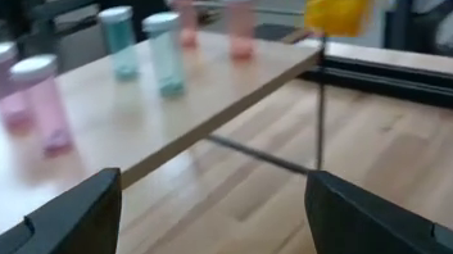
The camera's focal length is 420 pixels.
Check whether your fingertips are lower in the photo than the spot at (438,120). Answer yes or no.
Yes
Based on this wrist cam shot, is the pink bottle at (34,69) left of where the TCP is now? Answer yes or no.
Yes
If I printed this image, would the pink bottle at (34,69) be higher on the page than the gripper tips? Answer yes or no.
Yes
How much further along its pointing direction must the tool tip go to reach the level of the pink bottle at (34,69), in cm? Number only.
15.3
